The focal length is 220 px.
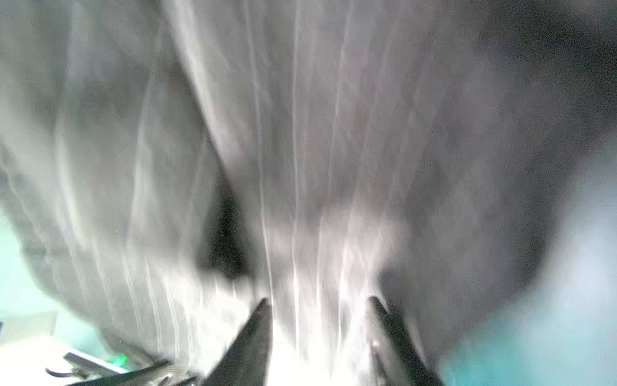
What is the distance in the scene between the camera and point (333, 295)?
0.11 metres

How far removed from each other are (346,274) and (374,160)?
5.9cm

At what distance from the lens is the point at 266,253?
0.11 meters

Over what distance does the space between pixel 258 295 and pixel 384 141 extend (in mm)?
100

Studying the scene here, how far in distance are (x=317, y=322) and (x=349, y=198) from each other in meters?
0.08

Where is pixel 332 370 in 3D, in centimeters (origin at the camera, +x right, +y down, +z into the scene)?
(1.3, 10.7, 13.5)

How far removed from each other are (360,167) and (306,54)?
0.114 ft

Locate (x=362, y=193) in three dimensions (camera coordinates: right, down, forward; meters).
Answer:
(0.018, 0.002, 0.079)

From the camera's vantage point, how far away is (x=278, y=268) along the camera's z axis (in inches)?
4.32

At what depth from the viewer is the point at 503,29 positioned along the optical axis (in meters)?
0.05

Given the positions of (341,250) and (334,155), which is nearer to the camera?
(334,155)

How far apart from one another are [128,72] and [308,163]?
57 mm

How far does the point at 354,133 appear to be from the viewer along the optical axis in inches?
2.51

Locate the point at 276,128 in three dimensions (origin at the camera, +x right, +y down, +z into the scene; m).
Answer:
(-0.011, -0.017, 0.068)

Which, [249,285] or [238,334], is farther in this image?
[249,285]

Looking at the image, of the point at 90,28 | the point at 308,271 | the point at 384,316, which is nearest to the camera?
the point at 90,28

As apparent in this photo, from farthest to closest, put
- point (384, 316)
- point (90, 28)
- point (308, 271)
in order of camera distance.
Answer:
point (308, 271), point (384, 316), point (90, 28)

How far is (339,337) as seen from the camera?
12.2cm

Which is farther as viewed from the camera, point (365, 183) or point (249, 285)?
point (249, 285)

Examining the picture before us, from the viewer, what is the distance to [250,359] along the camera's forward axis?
68 mm

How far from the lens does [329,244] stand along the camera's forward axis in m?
0.10

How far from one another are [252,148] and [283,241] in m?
0.05

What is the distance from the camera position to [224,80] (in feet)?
0.20
